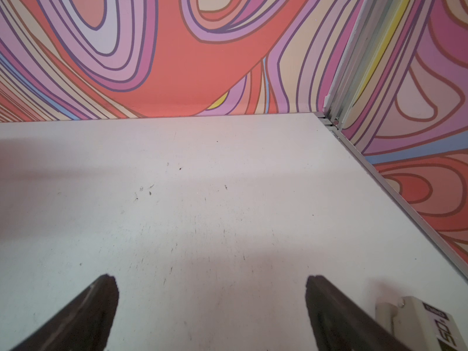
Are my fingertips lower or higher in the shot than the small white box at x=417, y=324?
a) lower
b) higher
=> b
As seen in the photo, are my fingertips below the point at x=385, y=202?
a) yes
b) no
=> a
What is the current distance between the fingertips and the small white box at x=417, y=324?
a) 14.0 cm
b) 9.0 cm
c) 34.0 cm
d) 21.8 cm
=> a
